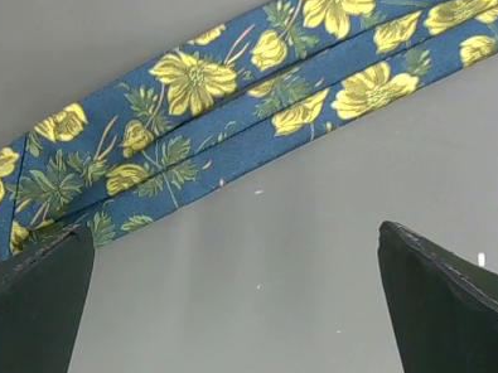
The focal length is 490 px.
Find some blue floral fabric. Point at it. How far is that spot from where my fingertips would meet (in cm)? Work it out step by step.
Where the fingertips would meet: at (234, 235), depth ≈ 14.9 cm
Blue floral fabric: at (373, 32), depth ≈ 27.6 cm
Ahead = object depth - fingertip depth = 27.6 - 14.9 = 12.7 cm
Right of the fingertips ≈ 7.9 cm
Down from the fingertips ≈ -9.8 cm
Distance = sqrt(ahead^2 + right^2 + down^2) = sqrt(12.7^2 + 7.9^2 + (-9.8)^2) = 17.9 cm
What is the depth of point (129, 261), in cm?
25.9
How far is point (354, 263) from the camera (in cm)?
28.0
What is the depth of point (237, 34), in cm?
25.7
